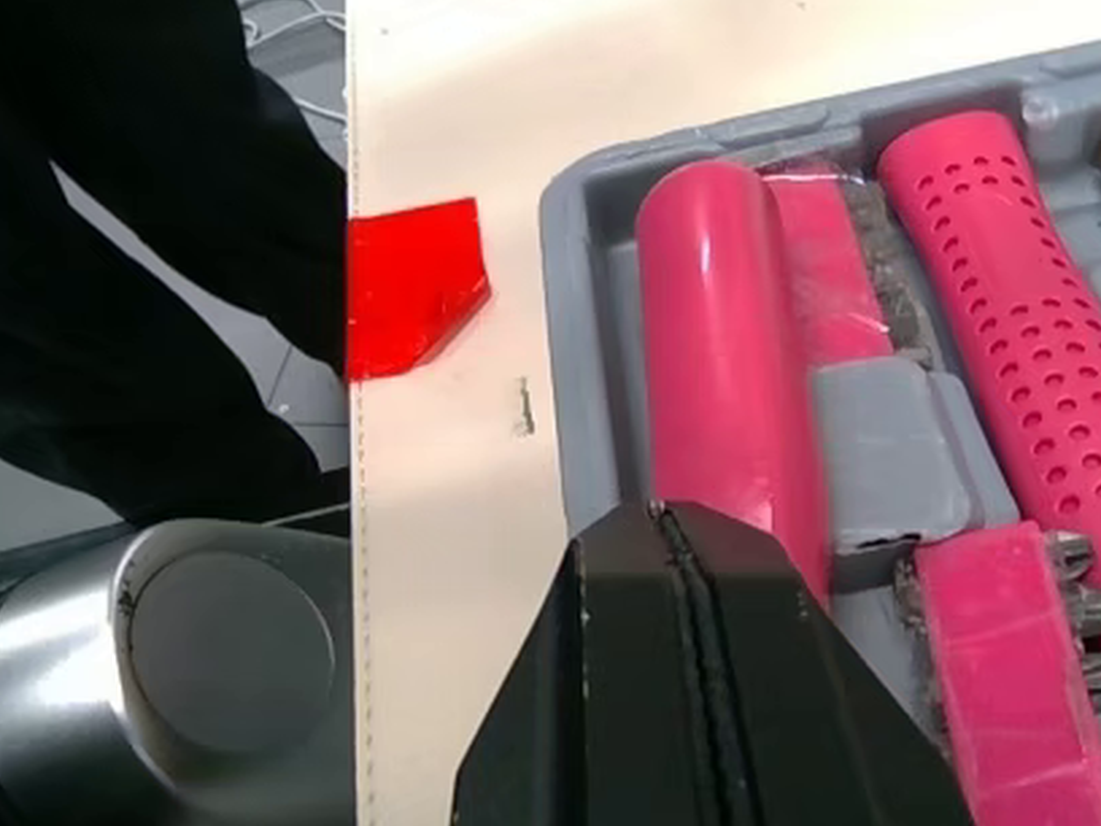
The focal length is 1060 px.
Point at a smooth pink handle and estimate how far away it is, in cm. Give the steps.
Pixel: (713, 373)
Edge pixels: (649, 393), (808, 377)
Apparent span = √((808 - 649)² + (393 - 377)²) = 160 px
Actual span ≈ 2.3 cm
Depth = focal length · actual span / apparent span = 1060 · 2.3 / 160 = 15.2 cm
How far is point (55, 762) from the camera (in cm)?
24.5
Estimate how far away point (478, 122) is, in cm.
23.2
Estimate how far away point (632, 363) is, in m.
0.174
